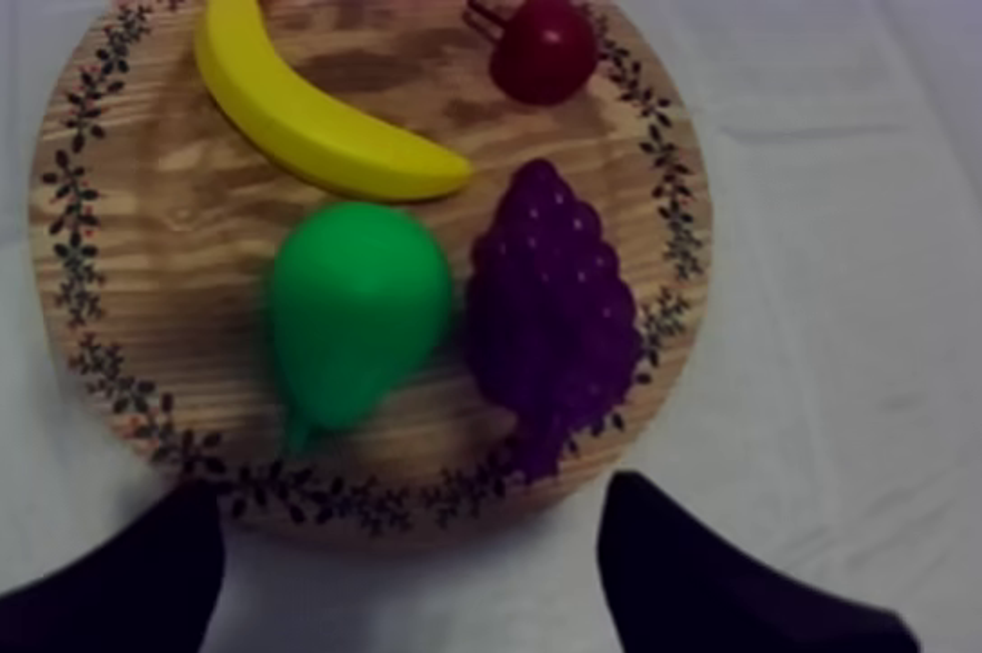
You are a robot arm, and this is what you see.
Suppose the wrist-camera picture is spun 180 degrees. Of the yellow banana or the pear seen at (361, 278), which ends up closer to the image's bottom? the yellow banana
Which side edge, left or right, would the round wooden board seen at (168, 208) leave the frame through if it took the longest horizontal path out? right
